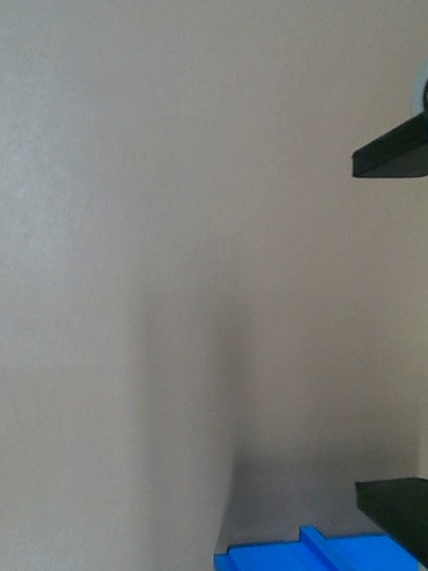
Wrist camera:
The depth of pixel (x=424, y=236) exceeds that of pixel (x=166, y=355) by 9.5 centimeters.
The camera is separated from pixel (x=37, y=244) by 56.4 centimeters.
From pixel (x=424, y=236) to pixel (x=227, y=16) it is 38.0 centimeters.
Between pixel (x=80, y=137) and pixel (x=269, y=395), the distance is 38.6 centimeters.
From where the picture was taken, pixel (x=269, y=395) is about 65.1 centimeters away.
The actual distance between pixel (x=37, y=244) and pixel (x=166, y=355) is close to 19.7 centimeters.
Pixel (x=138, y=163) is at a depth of 59.4 centimeters.
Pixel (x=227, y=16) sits 61.8 centimeters from the camera.
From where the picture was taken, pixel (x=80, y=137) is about 57.3 centimeters away.
